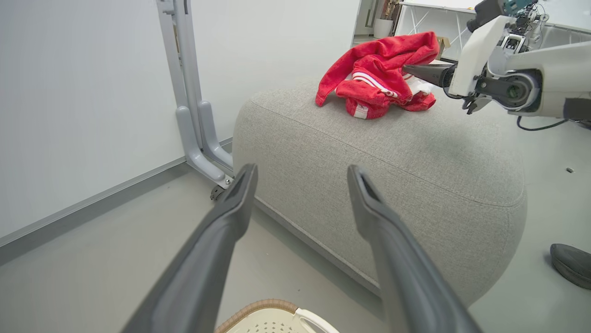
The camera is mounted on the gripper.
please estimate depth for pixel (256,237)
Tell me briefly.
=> Pixel (256,237) has a depth from the camera of 0.585 meters.
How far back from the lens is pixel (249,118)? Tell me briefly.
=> Pixel (249,118) appears at a camera distance of 0.485 meters.
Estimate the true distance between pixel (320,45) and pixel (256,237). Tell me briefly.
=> The vector from pixel (320,45) to pixel (256,237) has a length of 0.903 meters.
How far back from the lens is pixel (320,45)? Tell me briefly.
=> The estimated depth of pixel (320,45) from the camera is 1.065 meters.
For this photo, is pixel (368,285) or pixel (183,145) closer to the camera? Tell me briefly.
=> Between pixel (368,285) and pixel (183,145), the one closer to the camera is pixel (368,285).
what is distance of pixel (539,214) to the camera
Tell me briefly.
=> Pixel (539,214) lies at roughly 0.764 meters from the camera.
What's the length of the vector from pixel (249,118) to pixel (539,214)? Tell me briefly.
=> Pixel (249,118) and pixel (539,214) sit about 1.046 meters from each other.
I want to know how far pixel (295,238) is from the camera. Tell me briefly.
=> The distance between the lens and pixel (295,238) is 0.592 meters.
